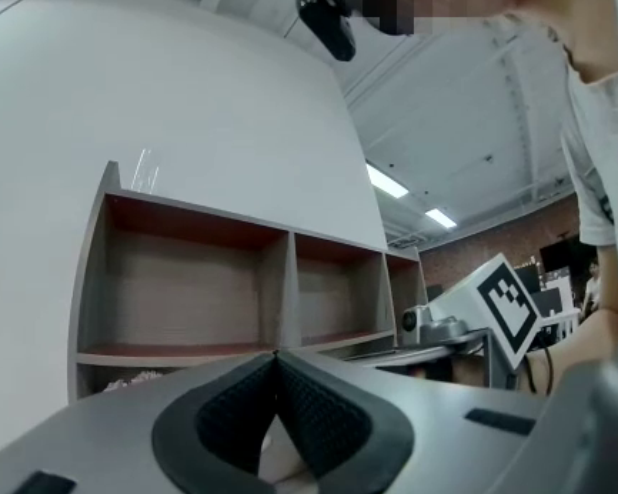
Estimate how far from the lens point [331, 183] is. Report lengths in cm. Tell me briefly.
Answer: Roughly 80.8 cm from the viewpoint.
Point [413, 223] is how far from the camera (cm)? Tell me briefly.
Answer: It's roughly 450.1 cm from the lens.
how far is point [346, 369] from point [180, 69] in real life
Report lengths in cm. Tell me briefly.
Answer: Straight line: 90.1 cm.
Looking at this photo, what's the depth of point [274, 150] (cm)? Tell me briefly.
Answer: It's roughly 66.5 cm from the lens.
Compute the norm of the vector from point [413, 223] to point [344, 256]. Report lengths in cm. Tell me briefly.
Answer: approx 450.8 cm
